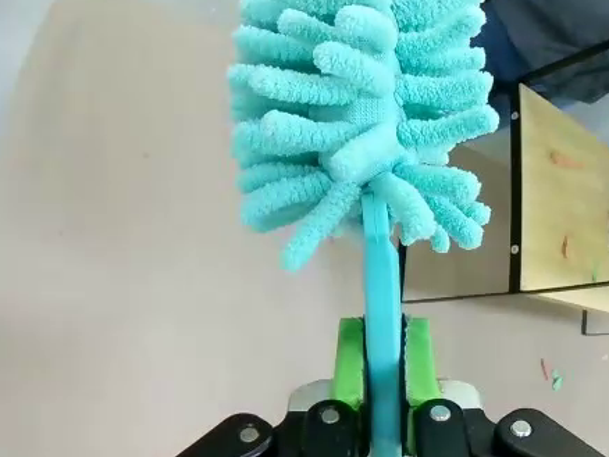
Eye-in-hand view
| camera proximity the spot at pixel (109, 110) vs the spot at pixel (509, 57) | the spot at pixel (109, 110) |
| the shelf at (602, 218) distance from viewpoint | 47.7 centimeters |
| depth reading for the spot at pixel (145, 422) | 37.9 centimeters |
| depth of the spot at pixel (110, 197) | 39.3 centimeters |
| 3D distance between the spot at pixel (145, 422) and the shelf at (602, 218) | 49.2 centimeters |
